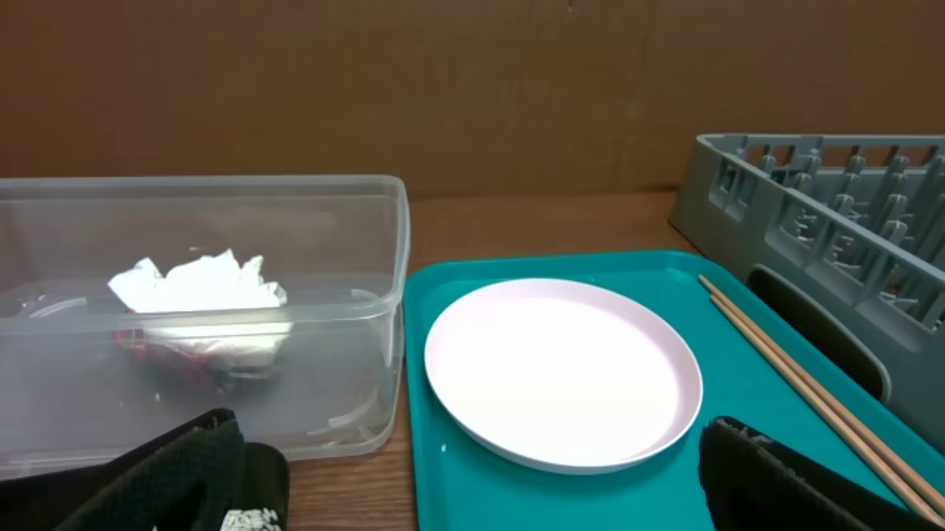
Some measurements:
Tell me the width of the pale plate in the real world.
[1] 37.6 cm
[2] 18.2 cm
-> [2] 18.2 cm
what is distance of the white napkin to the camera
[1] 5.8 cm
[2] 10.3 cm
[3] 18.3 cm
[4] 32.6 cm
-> [4] 32.6 cm
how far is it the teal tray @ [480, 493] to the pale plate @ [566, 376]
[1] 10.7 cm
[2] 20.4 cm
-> [1] 10.7 cm
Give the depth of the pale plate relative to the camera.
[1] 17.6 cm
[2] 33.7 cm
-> [2] 33.7 cm
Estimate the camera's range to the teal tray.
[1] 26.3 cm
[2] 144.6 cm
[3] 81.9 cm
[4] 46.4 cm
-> [1] 26.3 cm
